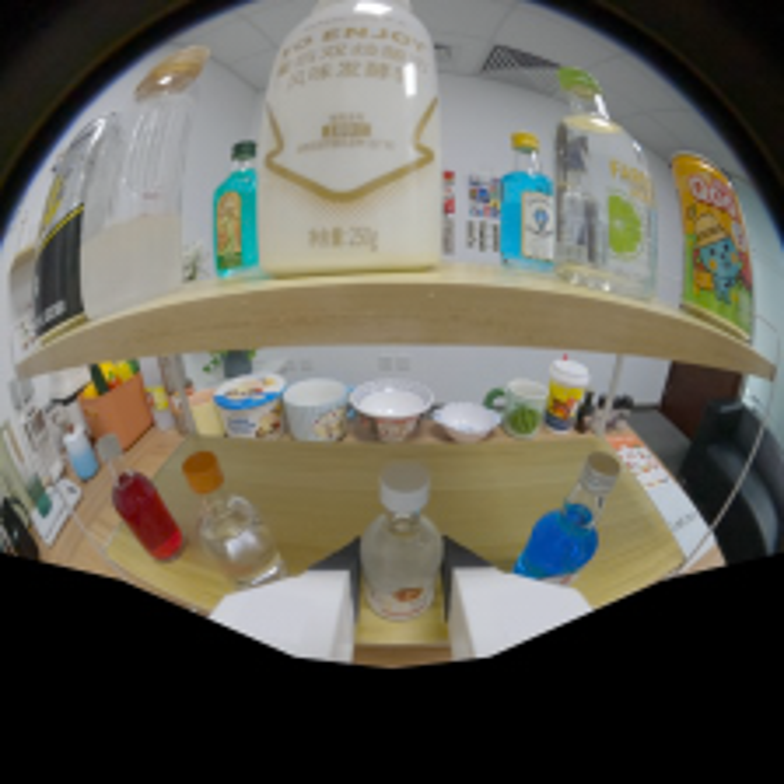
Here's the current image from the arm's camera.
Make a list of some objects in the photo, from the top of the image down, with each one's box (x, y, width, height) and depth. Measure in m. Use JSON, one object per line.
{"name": "blue liquid bottle", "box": [500, 133, 56, 140], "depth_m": 0.134}
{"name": "teal liquid bottle", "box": [214, 140, 48, 140], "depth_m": 0.158}
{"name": "white yogurt bottle", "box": [546, 357, 42, 77], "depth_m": 0.521}
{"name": "white yogurt cup", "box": [214, 374, 73, 67], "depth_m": 0.491}
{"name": "white mug", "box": [284, 378, 66, 63], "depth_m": 0.500}
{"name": "white bowl", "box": [350, 378, 84, 63], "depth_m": 0.580}
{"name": "white bowl", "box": [434, 402, 66, 39], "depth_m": 0.588}
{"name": "blue liquid bottle", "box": [514, 452, 106, 132], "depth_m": 0.118}
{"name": "clear bottle with orange cap", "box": [182, 452, 105, 136], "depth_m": 0.119}

